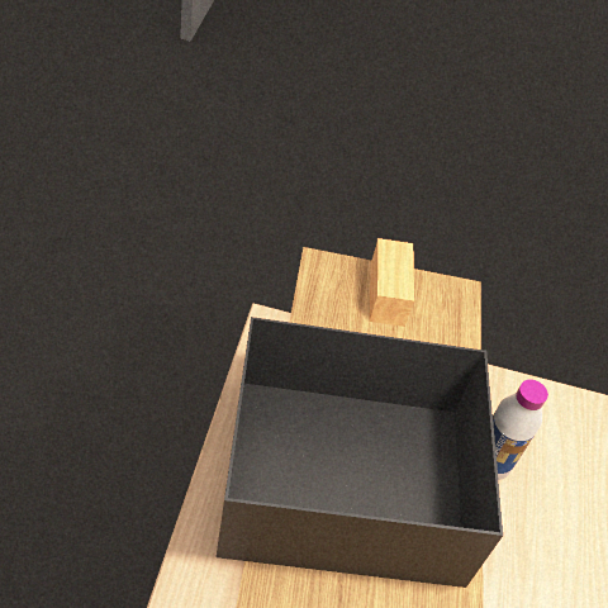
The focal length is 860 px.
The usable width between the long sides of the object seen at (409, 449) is 21.2 cm.
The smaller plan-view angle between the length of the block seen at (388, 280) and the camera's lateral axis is 86 degrees.
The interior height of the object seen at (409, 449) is 11.9 cm.
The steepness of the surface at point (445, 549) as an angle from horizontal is 90 degrees.
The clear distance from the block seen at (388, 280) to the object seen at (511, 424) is 18.5 cm.
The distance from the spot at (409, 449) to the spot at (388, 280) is 22.0 cm.
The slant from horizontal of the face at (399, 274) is 0 degrees.
